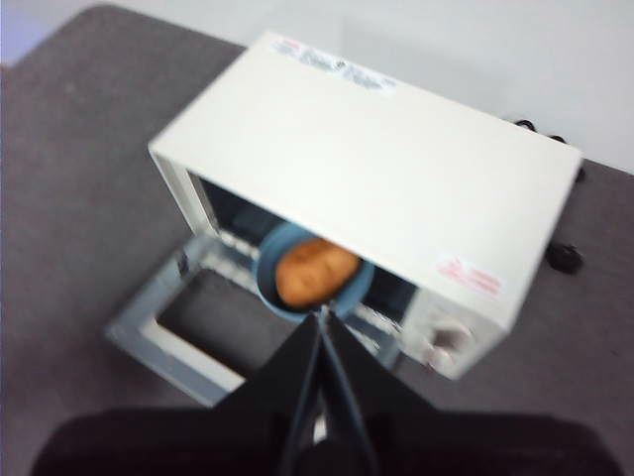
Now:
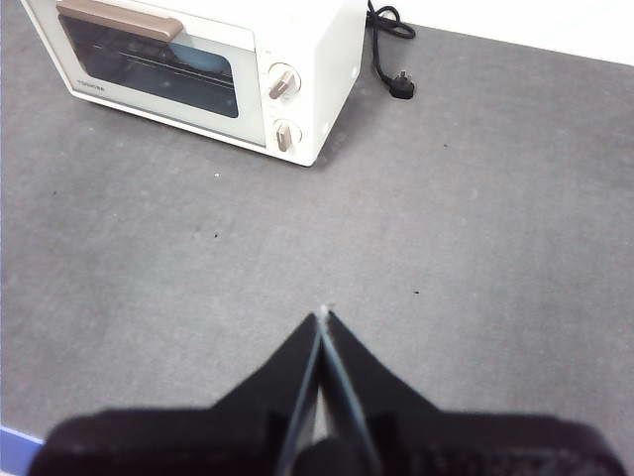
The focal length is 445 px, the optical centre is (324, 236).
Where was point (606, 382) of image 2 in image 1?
out of view
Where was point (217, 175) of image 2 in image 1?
hidden
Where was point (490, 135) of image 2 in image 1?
out of view
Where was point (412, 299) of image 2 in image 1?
out of view
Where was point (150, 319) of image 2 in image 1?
out of view
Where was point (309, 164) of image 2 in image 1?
[453, 379]
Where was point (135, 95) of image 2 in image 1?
hidden
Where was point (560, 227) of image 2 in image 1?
out of view
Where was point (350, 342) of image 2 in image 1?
on the gripper
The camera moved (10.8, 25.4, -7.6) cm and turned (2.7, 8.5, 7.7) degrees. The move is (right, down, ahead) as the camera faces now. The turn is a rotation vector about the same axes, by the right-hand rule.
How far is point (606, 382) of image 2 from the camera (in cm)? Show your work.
Same point in image 1: out of view, so can't triangulate
Depth ≈ 46.2 cm
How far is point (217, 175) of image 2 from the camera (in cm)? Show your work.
Same point in image 1: hidden, so can't triangulate
Depth ≈ 59.3 cm
